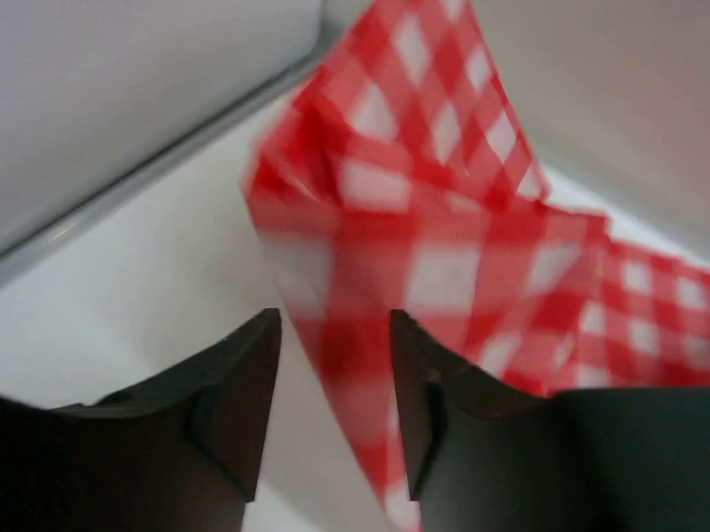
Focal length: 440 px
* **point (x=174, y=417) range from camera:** 63 millimetres
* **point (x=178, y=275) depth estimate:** 342 millimetres
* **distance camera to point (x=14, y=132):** 332 millimetres
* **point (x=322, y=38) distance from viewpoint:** 563 millimetres
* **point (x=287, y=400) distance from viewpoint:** 306 millimetres
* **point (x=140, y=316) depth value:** 320 millimetres
